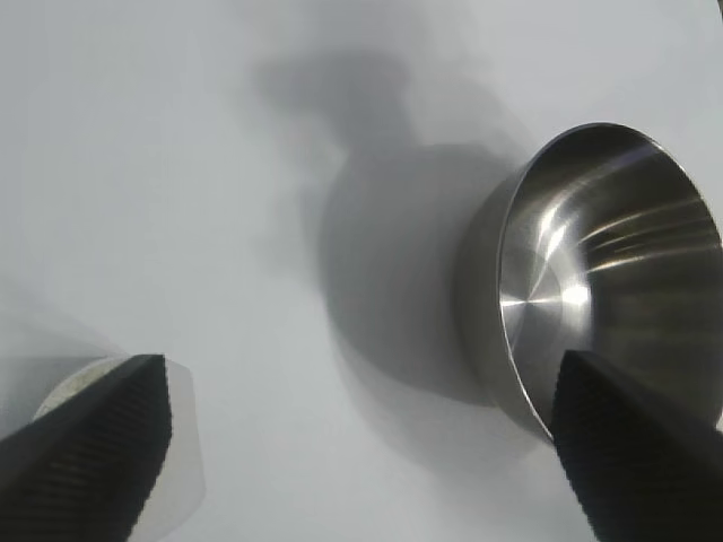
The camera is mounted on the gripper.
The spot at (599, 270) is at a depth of 43.1 cm.
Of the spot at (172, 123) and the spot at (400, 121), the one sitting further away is the spot at (400, 121).
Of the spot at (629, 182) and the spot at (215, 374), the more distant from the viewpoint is the spot at (629, 182).
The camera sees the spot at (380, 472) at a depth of 36.9 cm.
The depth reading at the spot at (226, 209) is 34.3 cm.
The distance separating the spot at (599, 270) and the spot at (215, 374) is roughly 28.1 cm.
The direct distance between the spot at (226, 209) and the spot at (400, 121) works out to 14.5 cm.
